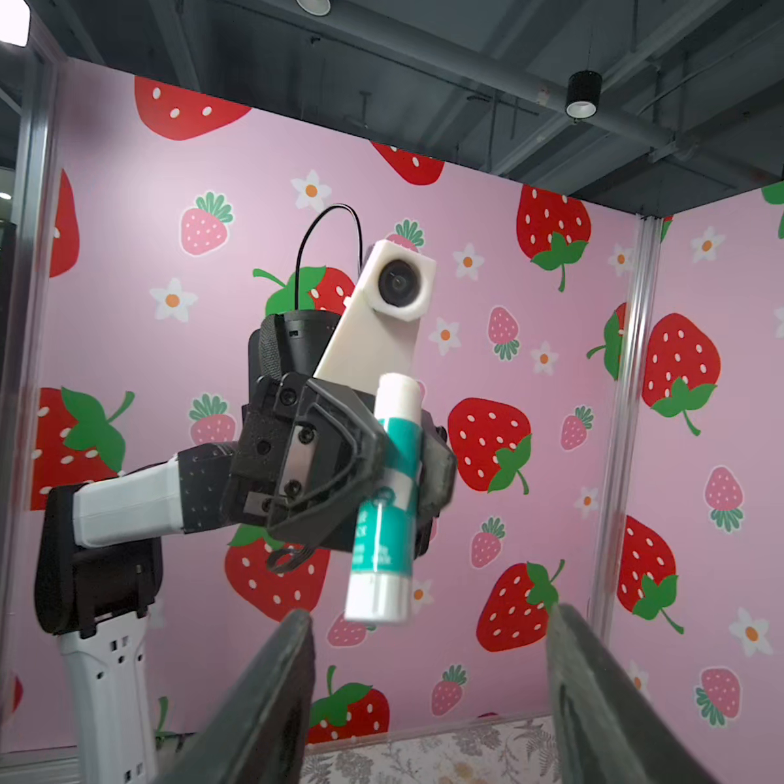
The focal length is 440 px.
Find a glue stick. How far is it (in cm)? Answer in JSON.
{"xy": [377, 602], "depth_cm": 13.3}
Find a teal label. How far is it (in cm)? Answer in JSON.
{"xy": [385, 515], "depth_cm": 14.7}
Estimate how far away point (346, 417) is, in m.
0.18
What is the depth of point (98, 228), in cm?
59.7
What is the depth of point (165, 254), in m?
0.63
